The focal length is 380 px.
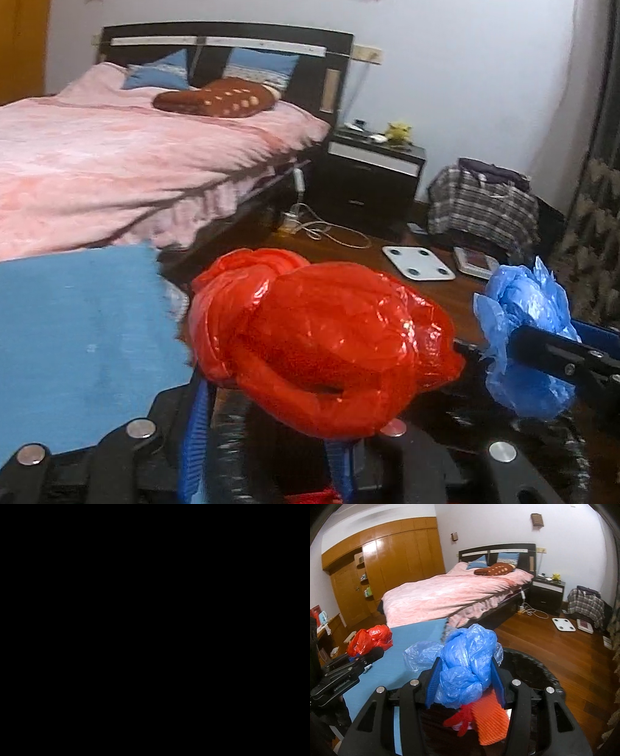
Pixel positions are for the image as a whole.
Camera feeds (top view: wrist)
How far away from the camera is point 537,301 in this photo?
6.75 inches

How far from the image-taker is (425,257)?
1780 millimetres

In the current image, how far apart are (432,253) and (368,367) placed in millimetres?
1878

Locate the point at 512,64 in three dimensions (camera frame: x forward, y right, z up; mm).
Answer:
(1685, 1165, 1039)

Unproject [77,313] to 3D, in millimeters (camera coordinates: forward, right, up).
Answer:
(336, -245, -65)

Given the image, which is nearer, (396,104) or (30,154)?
(30,154)

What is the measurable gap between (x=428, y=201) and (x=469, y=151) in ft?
1.268

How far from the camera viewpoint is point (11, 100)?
7.508ft

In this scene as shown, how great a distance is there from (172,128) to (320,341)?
1.230m

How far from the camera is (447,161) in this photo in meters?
2.001

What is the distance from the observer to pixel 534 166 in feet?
6.062

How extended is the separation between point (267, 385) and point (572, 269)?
1982 millimetres

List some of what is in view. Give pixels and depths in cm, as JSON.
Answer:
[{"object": "red plastic bag", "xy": [320, 340], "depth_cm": 7.7}, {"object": "flat blue mat", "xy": [33, 321], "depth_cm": 30.5}]

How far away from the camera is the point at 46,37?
2.355m

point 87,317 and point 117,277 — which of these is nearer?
point 87,317

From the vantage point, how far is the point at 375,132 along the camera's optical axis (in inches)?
80.74

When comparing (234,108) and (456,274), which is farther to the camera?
(456,274)

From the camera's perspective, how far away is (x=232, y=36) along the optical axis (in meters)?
2.008
